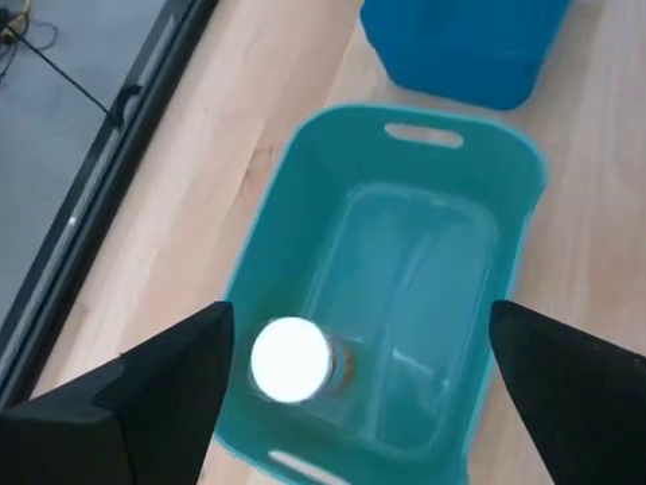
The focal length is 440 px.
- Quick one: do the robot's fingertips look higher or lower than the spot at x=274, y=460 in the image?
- Higher
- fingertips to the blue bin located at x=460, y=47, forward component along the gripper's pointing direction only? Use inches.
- 7.8 in
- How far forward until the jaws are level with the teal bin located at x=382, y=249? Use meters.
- 0.190 m
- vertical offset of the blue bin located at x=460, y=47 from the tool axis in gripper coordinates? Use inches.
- 3.1 in up
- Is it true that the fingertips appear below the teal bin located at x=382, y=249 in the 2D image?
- Yes
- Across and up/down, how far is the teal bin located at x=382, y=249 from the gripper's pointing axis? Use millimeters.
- 29 mm right and 51 mm down
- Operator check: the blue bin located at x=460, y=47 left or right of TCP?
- Right
